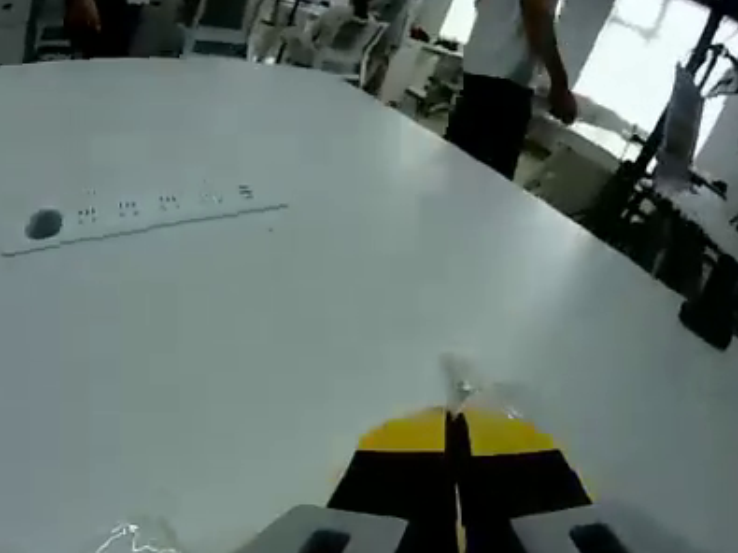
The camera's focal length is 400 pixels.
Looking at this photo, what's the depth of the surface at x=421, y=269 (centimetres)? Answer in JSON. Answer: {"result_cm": 37.3}
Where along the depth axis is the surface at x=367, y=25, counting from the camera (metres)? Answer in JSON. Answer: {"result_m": 2.406}
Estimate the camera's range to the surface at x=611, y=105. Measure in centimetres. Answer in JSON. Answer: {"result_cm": 353.0}
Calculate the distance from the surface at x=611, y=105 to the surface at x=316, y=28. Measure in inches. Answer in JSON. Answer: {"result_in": 131.9}
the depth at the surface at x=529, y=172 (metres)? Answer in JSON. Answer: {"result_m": 3.483}
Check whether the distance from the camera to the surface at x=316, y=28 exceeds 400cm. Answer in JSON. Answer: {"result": false}
